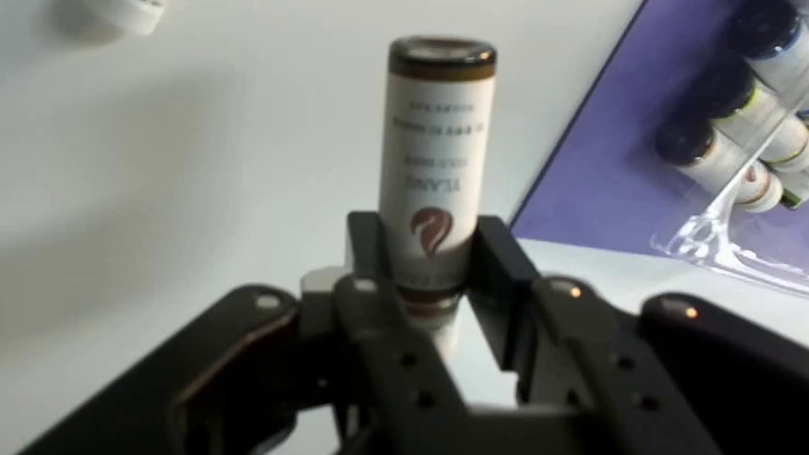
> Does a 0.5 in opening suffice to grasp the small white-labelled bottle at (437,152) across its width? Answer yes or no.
no
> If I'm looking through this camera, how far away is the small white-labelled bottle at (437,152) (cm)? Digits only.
14.7
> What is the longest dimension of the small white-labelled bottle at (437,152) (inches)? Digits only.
2.6
